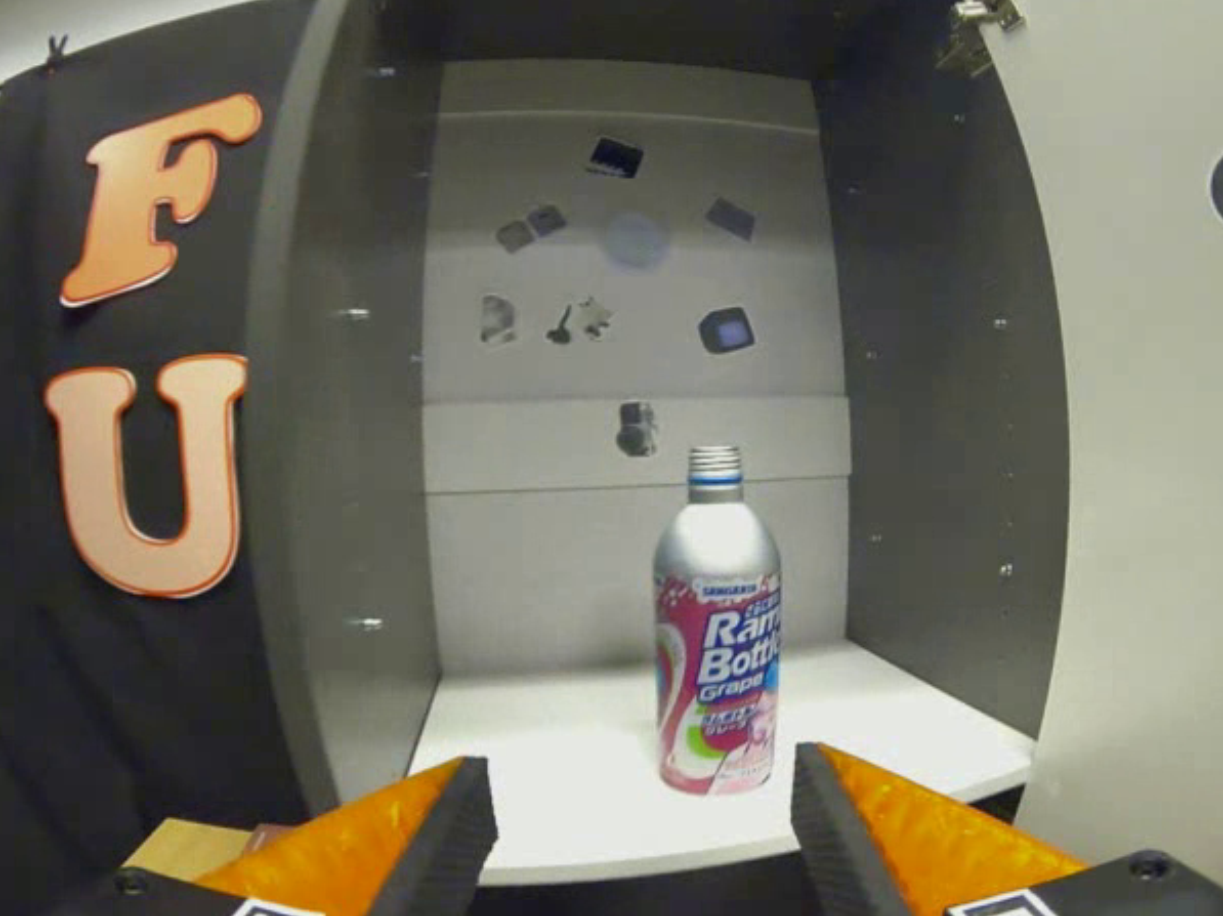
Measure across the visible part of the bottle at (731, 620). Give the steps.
Real size ~ 6.4 cm
Opposite edges: (654, 620), (781, 620)
Apparent size = 781 - 654 = 127 px
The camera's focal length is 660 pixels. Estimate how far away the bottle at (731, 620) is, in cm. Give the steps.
Distance from the camera = focal length * real size / apparent size = 660 * 6.4 / 127 = 33.3 cm
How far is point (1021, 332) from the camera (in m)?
0.35
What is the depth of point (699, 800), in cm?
32.3
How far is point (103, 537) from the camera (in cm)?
62.9
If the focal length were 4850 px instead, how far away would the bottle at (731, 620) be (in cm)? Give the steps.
Distance from the camera = focal length * real size / apparent size = 4850 * 6.4 / 127 = 244.4 cm
